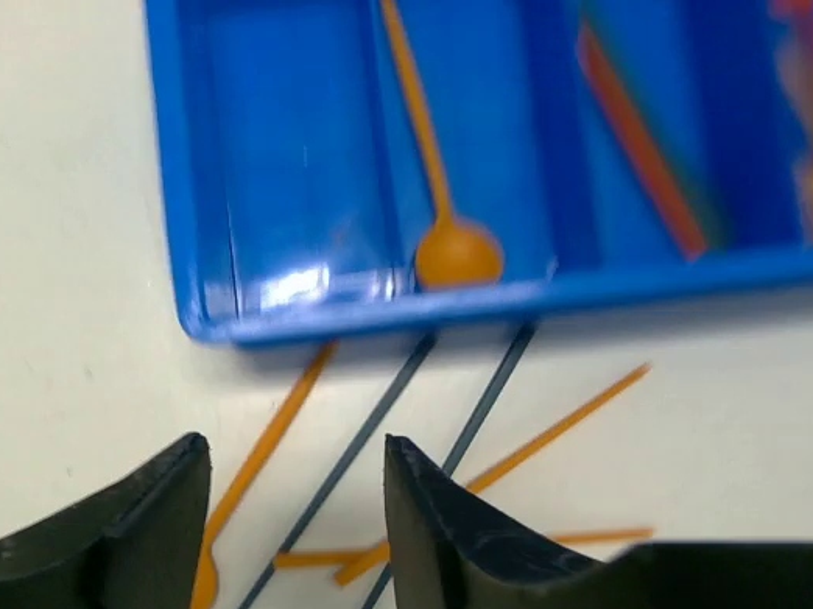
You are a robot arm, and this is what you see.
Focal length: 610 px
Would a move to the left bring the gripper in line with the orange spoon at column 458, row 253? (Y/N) N
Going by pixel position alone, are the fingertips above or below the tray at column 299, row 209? below
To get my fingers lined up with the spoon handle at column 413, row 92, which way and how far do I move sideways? right 5.3 cm
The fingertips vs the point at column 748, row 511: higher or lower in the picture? higher
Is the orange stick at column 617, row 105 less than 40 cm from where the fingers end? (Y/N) Y
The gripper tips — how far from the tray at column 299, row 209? roughly 19.2 cm
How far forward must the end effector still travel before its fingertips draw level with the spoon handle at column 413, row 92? roughly 22.9 cm
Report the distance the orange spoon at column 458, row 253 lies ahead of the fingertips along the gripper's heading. roughly 15.5 cm
